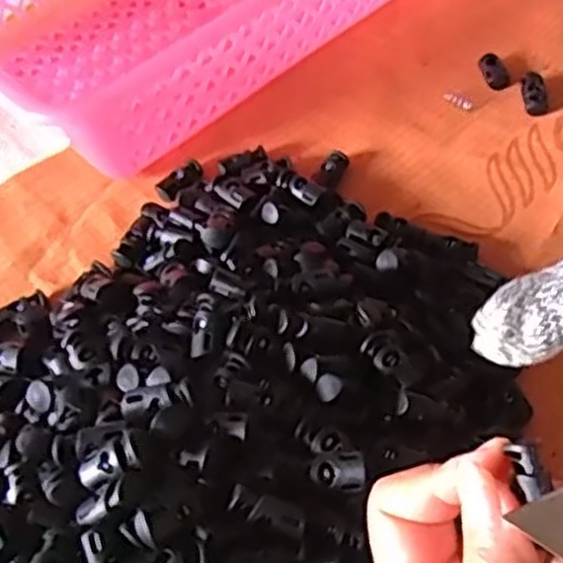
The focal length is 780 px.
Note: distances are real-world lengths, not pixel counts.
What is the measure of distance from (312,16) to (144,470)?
0.295 meters

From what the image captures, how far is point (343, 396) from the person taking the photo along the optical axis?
29.5cm

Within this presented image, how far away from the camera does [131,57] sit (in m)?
0.515

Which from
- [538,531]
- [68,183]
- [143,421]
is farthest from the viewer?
[68,183]

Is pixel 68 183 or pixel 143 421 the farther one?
pixel 68 183

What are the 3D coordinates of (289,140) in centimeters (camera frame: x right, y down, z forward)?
(0.7, -8.0, 45.1)

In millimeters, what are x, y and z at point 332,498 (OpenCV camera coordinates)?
(18, 76, 267)

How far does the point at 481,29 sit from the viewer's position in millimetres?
486

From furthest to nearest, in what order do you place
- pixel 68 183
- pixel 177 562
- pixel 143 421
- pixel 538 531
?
pixel 68 183
pixel 143 421
pixel 177 562
pixel 538 531

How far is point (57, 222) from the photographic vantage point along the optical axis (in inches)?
17.25

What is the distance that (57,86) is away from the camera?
506mm

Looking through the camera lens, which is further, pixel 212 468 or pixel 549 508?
pixel 212 468

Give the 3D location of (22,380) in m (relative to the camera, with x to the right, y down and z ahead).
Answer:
(-0.109, 0.044, 0.351)

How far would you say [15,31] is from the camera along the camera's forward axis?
0.536 metres

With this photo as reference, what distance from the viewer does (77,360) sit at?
0.334 meters

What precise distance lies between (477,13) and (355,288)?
24.8 cm

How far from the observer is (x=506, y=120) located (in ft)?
1.433

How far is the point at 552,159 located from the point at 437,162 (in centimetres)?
6.4

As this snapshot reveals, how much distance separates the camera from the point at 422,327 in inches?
13.15

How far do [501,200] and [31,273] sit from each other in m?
0.247

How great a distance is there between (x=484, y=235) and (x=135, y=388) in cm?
19.5

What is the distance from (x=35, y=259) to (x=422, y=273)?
0.666 ft

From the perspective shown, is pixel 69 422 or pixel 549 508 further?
pixel 69 422
